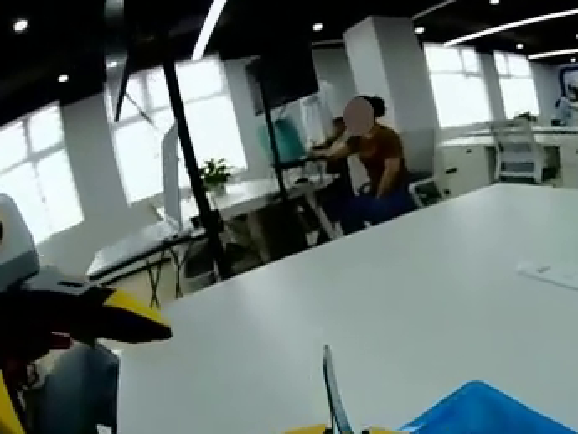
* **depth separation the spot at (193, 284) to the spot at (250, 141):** 2.2 m
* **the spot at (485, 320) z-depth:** 0.4 m
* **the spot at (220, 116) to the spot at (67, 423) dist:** 4.2 m
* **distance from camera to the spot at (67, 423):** 0.6 m
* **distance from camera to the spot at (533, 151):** 2.3 m
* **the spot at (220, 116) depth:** 4.4 m
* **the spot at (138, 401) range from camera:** 0.4 m
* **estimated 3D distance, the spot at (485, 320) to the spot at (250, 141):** 4.4 m
